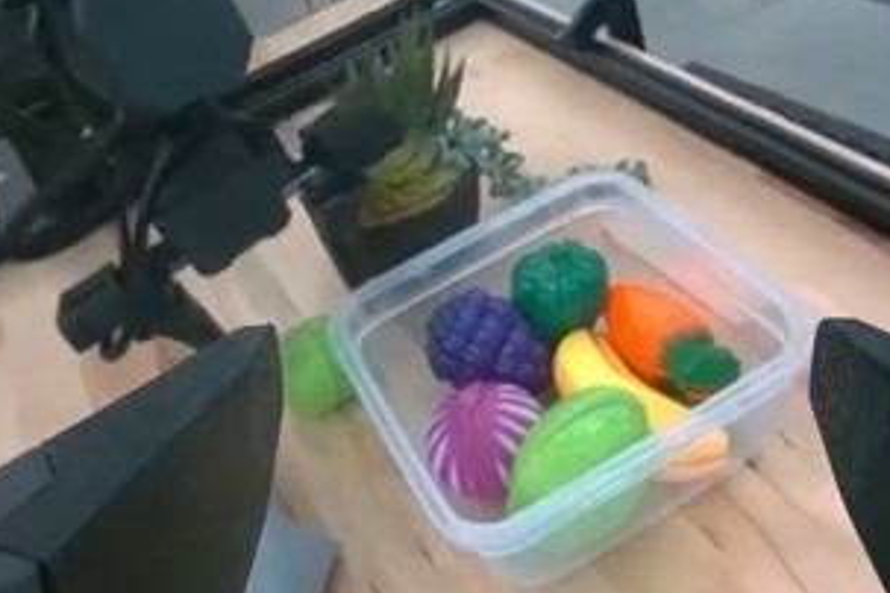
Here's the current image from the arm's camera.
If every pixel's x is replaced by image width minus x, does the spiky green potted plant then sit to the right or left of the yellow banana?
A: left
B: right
B
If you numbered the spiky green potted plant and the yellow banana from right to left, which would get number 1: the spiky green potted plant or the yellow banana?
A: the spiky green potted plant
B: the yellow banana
B
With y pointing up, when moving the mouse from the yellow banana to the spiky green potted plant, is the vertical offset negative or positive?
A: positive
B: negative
A
